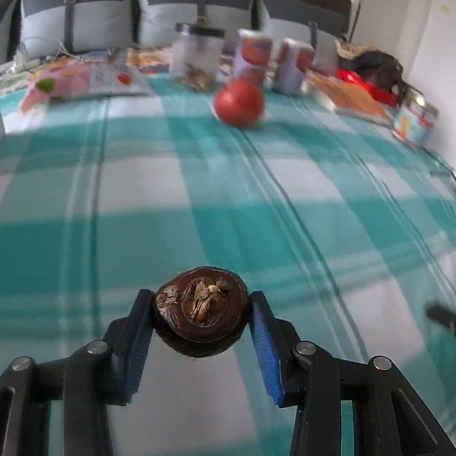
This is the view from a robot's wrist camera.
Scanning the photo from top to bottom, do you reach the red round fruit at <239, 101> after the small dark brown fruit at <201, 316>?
no
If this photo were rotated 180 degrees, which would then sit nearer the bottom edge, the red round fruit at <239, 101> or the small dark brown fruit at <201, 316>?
the red round fruit
